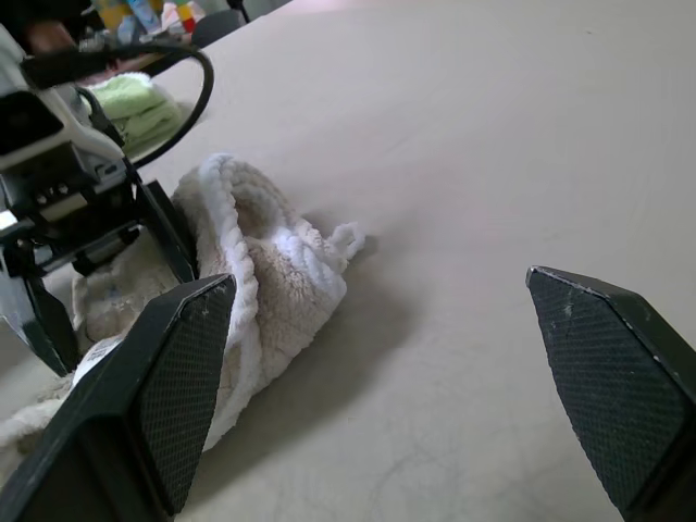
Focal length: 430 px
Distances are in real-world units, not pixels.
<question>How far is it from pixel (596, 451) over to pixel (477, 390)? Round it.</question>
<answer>8 cm</answer>
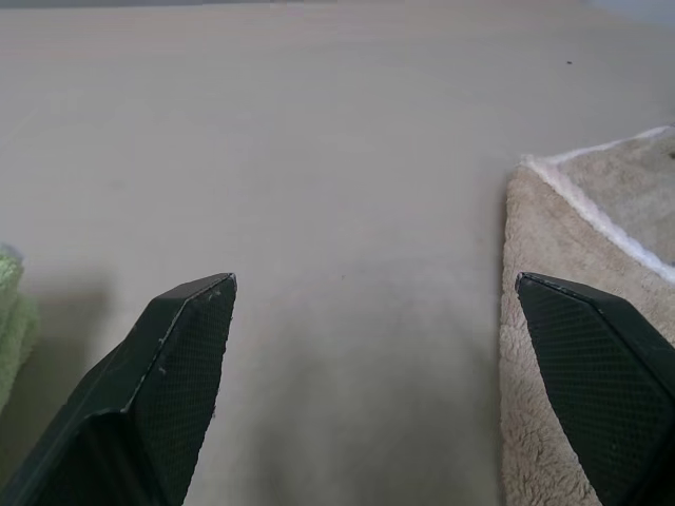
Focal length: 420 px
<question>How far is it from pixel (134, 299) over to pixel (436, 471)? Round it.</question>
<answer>14 cm</answer>
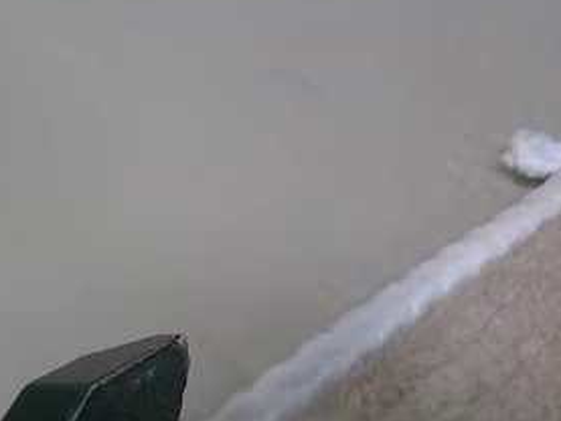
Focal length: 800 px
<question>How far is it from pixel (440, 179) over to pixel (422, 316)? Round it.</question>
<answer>6 cm</answer>
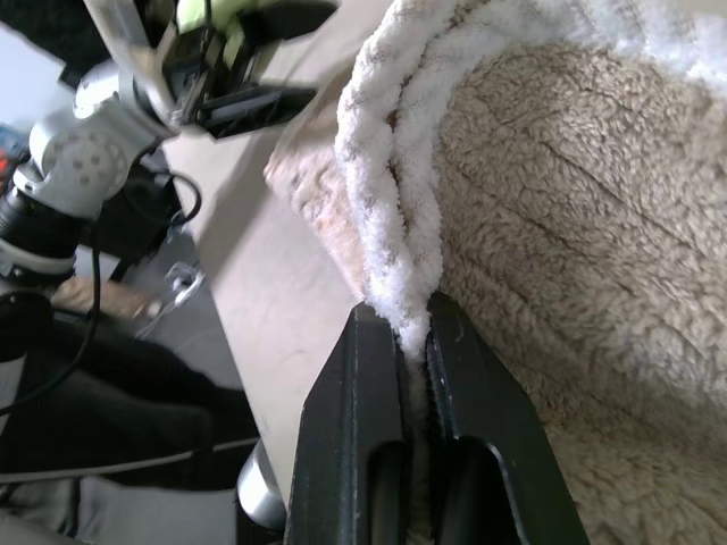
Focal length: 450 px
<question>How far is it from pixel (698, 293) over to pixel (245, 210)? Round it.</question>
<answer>29 cm</answer>
